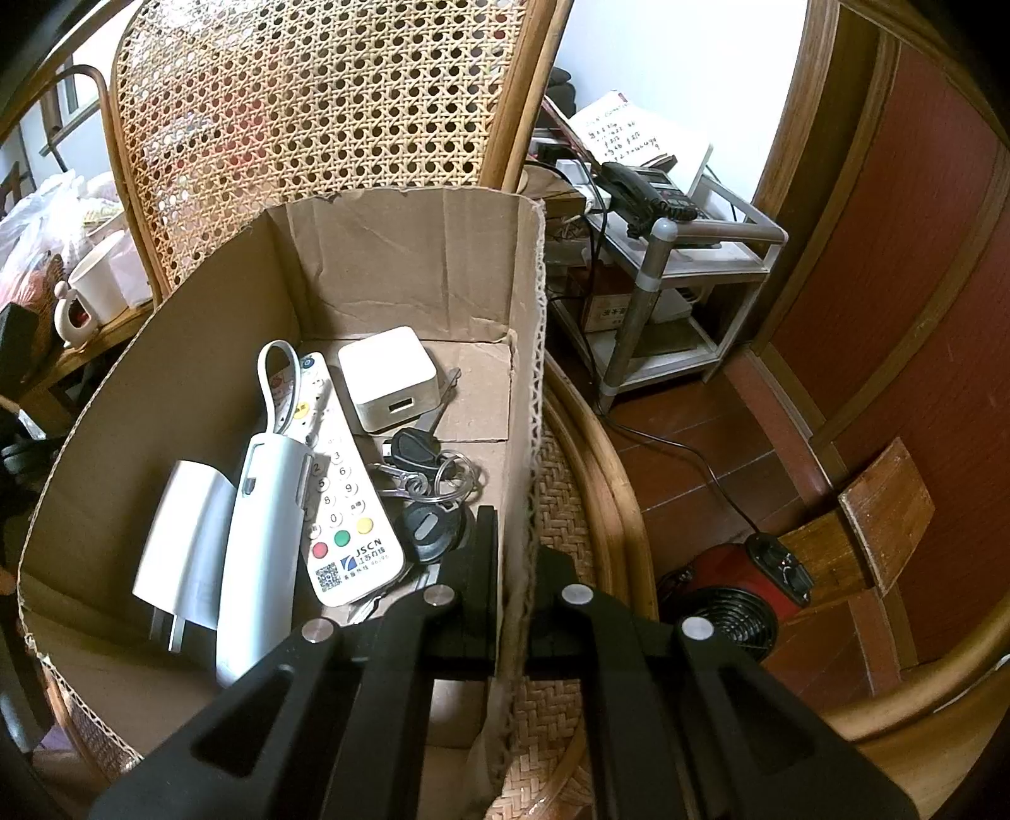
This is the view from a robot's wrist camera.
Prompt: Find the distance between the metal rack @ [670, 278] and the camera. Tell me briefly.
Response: About 0.495 m from the camera.

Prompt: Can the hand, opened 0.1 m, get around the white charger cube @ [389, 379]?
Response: yes

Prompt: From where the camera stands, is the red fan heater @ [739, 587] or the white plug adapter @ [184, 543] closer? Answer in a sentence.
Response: It's the white plug adapter.

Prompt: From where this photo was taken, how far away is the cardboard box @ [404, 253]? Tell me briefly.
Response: Roughly 0.199 m.

